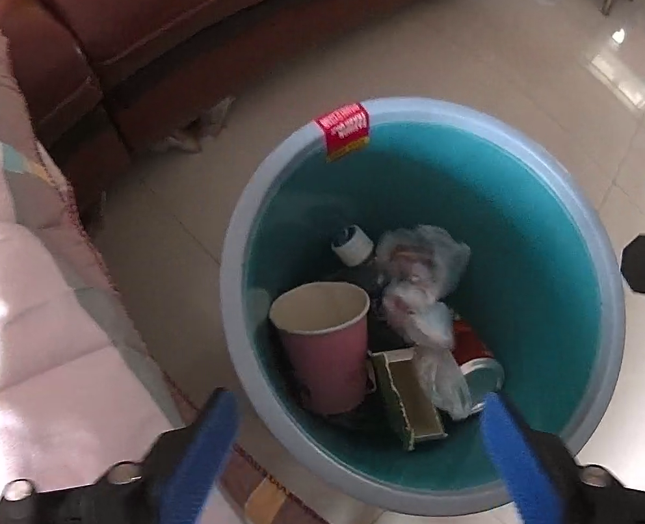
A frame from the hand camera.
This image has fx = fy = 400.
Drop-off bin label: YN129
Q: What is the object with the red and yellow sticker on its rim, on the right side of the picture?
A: It is a round teal bin with a pale grey-blue rim.
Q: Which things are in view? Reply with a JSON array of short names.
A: ["teal bin", "pink paper cup", "small open carton", "crumpled clear plastic bag", "red can", "white cap", "red and yellow sticker", "pink quilted fabric", "brown sofa", "tiled floor", "gripper fingers"]
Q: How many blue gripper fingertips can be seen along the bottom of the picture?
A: There are two blue gripper fingertips.
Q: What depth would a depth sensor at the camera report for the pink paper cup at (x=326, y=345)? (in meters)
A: 0.263
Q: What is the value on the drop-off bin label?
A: The drop-off bin label is YN129.
